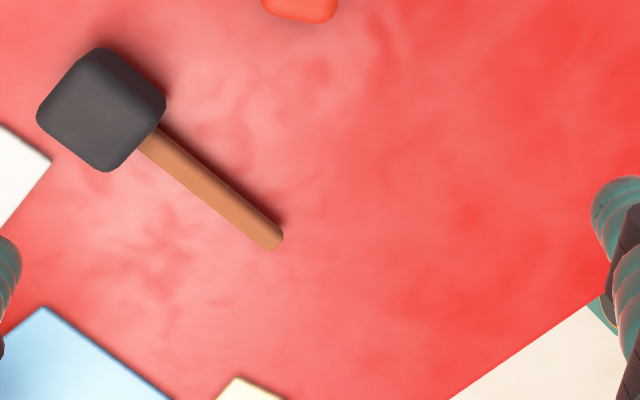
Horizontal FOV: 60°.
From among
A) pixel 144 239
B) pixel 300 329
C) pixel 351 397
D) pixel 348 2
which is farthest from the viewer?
pixel 351 397

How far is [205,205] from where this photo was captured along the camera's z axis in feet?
1.05

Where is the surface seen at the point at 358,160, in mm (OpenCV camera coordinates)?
(22, -22, 313)

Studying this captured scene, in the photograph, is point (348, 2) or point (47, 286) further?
point (47, 286)

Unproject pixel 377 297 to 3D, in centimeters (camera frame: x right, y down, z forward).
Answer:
(3.7, 6.2, 35.8)

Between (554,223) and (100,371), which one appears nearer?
(554,223)

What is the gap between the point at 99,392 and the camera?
0.38 m

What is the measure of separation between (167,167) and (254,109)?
0.179 feet

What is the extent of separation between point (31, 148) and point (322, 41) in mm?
163

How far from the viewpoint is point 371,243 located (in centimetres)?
33.9

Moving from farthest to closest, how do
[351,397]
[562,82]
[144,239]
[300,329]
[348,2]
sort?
[351,397]
[300,329]
[144,239]
[562,82]
[348,2]

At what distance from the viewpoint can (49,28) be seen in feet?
0.89

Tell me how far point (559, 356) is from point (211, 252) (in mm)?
1274

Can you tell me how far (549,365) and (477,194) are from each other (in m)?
1.23

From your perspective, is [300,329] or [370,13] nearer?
[370,13]

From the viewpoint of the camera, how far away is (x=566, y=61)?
11.54 inches

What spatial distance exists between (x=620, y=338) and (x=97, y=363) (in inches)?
13.51

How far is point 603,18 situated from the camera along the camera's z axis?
284 millimetres

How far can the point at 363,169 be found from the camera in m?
0.32

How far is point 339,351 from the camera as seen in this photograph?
37.7cm

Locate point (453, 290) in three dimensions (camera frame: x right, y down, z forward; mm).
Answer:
(86, 58, 358)

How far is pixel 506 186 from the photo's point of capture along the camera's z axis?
1.068ft

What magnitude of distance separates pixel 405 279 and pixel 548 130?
0.12 m
